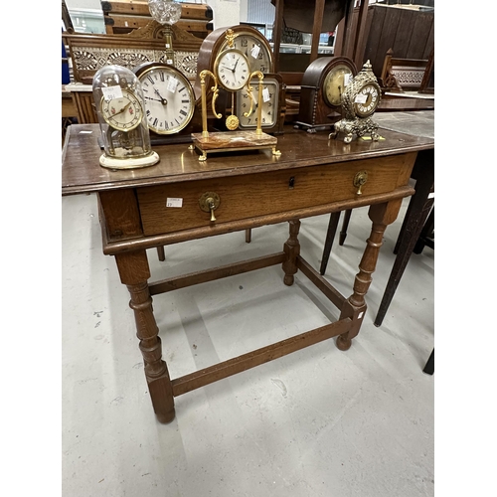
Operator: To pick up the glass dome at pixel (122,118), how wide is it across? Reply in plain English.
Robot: Side to side, the width of the glass dome at pixel (122,118) is about 0.099 metres.
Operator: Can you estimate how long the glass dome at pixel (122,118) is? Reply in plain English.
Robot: At its longest, the glass dome at pixel (122,118) measures roughly 0.221 metres.
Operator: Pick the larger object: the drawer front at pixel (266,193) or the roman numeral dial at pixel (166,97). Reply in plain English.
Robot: Comparing the real dimensions of the drawer front at pixel (266,193) and the roman numeral dial at pixel (166,97), the bigger is the drawer front.
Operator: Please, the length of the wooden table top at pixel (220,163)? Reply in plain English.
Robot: The estimated length of the wooden table top at pixel (220,163) is 0.851 metres.
